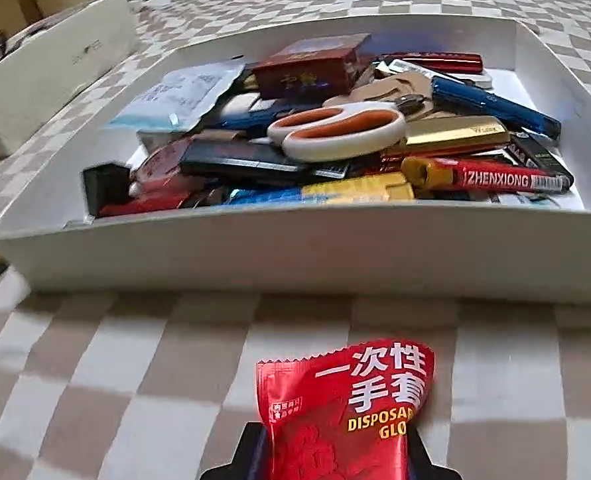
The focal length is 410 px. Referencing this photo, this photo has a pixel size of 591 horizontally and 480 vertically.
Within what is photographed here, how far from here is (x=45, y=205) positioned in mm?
228

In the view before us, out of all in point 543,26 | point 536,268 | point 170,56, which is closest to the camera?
point 536,268

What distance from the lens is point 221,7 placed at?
2.229 feet

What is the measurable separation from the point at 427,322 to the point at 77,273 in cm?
16.3

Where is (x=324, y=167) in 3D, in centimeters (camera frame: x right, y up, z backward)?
(1.2, 3.1, -17.4)

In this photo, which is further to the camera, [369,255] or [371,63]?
[371,63]

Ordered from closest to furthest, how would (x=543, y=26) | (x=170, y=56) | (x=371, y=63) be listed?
(x=371, y=63) → (x=170, y=56) → (x=543, y=26)

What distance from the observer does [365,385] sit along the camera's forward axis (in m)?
0.107

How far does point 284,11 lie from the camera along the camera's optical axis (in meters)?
0.555

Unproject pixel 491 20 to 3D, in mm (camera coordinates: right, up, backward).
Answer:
(154, 195, -282)

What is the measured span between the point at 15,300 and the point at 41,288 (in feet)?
0.084

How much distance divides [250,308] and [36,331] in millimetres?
125

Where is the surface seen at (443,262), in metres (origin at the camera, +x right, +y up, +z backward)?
(0.049, -0.006, -0.131)

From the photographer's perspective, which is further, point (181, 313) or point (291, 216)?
point (181, 313)

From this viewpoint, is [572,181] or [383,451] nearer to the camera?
[383,451]

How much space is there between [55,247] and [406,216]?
0.504 ft

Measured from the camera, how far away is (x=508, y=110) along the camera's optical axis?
0.204 m

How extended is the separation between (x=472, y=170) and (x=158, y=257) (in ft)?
0.420

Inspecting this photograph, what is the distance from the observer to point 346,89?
220 mm

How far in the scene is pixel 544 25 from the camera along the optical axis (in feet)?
1.282

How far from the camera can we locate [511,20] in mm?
275

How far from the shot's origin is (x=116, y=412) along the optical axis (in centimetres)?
13.7

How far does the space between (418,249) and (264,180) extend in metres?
0.083
